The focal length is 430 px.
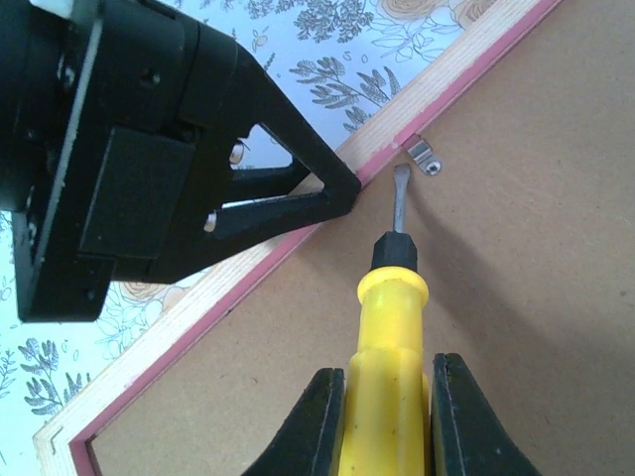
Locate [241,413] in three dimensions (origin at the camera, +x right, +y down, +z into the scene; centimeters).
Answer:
(-2.8, 6.5, 16.0)

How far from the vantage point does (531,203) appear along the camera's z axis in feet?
0.463

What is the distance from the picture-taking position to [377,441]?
6.0 centimetres

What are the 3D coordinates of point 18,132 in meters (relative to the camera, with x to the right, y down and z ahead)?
(-0.060, -0.021, 0.092)

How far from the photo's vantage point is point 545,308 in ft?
0.419

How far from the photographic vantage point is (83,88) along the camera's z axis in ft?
0.254

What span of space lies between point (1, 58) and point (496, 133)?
145 millimetres

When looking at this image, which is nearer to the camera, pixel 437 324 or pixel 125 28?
pixel 125 28

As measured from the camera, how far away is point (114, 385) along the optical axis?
0.185 m

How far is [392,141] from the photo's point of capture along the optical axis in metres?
0.166

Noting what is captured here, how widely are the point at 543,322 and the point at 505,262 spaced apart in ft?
0.075

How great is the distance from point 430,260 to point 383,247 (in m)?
0.036

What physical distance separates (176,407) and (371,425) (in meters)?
0.133

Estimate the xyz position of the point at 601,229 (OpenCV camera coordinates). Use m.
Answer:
(0.092, -0.003, 0.129)

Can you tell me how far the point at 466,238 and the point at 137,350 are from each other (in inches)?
5.63

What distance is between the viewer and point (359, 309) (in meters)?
0.155

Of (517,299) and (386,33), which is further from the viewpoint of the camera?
(386,33)

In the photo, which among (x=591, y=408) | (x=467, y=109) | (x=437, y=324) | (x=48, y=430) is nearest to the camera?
(x=591, y=408)

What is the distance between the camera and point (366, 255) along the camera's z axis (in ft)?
0.531

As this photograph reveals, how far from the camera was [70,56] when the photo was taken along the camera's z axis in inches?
3.48

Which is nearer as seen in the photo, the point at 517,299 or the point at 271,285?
the point at 517,299

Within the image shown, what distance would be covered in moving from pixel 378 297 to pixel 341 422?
39 millimetres

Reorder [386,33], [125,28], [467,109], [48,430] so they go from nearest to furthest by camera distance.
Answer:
[125,28]
[467,109]
[48,430]
[386,33]
